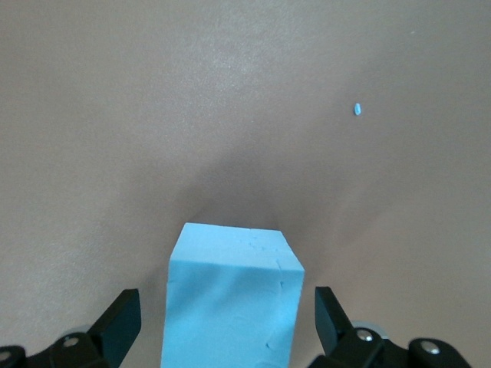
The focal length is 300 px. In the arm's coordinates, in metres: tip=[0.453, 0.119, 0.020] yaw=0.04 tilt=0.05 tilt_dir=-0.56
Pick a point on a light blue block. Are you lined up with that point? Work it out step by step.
Light blue block: pixel (235, 279)
Going straight down, the gripper lands at: (227, 293)
Offset right in the image ≈ 0.005 m
Offset up in the image ≈ 0.024 m
Image right, in the arm's axes = (cos(yaw), sin(yaw)) = (cos(0.04), sin(0.04)) = (0.999, 0.040)
Image up, in the arm's axes = (-sin(yaw), cos(yaw)) = (-0.040, 0.999)
Move = offset right × image right + offset up × image up = 0.005 × (0.999, 0.040) + 0.024 × (-0.040, 0.999) = (0.004, 0.024) m
Target = tip + move = (0.453, 0.119) + (0.004, 0.024) = (0.457, 0.143) m
Distance to move = √(0.004² + 0.024²) = 0.024 m
Lined up (within 0.02 m)? 0.024 ≥ 0.02, so no
